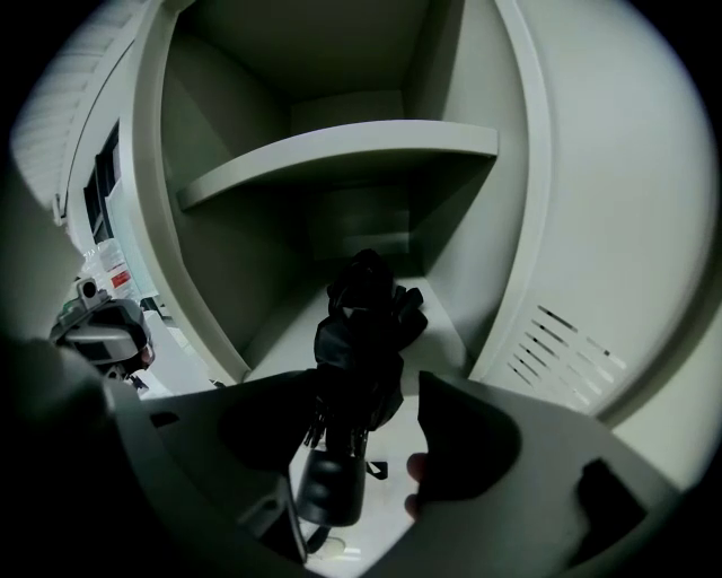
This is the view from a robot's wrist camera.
1. What's the distance from my viewpoint to the locker shelf at 340,152 in cm?
9.8
2. What's the distance from my viewpoint to pixel 493,155 in cm?
9.1
3. What's the distance from my viewpoint to pixel 227,211 in cm?
17.8
